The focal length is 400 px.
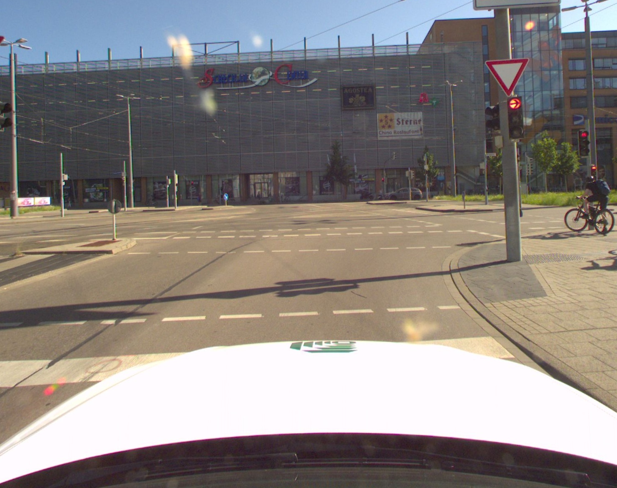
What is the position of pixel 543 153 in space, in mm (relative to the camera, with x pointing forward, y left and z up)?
(42362, -25629, 9613)

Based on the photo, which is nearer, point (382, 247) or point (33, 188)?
point (382, 247)

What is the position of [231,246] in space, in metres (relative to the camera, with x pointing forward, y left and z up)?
(10.95, 2.04, -0.03)

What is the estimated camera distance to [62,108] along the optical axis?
211 feet

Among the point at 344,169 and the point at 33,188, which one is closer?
the point at 344,169

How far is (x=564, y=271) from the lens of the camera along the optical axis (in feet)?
22.0

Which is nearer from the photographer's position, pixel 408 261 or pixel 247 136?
pixel 408 261

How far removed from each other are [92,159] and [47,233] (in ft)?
181

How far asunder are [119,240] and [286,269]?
6.40 metres

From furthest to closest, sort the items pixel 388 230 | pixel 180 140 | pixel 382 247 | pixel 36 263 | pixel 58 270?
pixel 180 140
pixel 388 230
pixel 382 247
pixel 36 263
pixel 58 270

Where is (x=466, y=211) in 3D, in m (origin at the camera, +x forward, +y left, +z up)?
(21.88, -8.70, 1.77)

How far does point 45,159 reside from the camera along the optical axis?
65.0 m

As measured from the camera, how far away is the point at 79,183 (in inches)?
2581

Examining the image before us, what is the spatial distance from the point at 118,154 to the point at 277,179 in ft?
85.1

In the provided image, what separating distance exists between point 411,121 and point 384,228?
164 feet

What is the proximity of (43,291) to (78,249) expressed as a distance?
3979 millimetres

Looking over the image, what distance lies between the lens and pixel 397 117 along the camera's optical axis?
59685 mm

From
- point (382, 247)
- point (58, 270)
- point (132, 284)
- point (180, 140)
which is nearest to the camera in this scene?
point (132, 284)

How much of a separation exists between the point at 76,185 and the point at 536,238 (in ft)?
231

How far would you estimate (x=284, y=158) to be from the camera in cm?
6195

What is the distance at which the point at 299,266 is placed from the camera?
808 cm

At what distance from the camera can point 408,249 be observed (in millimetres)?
10200

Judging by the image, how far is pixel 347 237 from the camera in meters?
12.4
